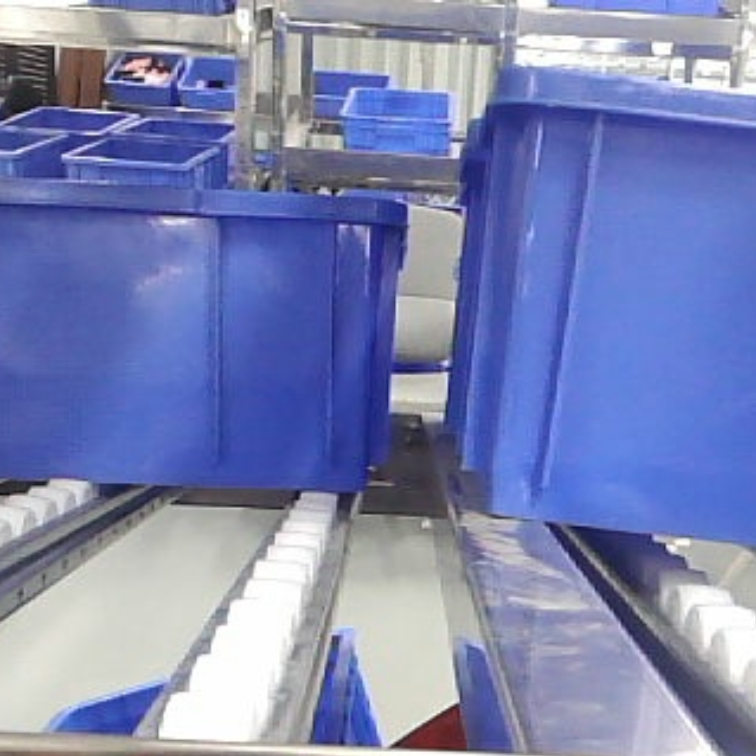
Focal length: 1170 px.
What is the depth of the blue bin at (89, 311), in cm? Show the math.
Physical span ~ 16.6 cm
Edges: (83, 477), (95, 186)
Apparent span = sqrt((95 - 83)**2 + (477 - 186)**2) = 291 px
Depth = focal length * physical span / apparent span = 1170 * 16.6 / 291 = 66.7 cm
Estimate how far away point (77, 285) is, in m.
0.666
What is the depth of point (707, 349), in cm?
47.9
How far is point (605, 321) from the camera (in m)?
0.473
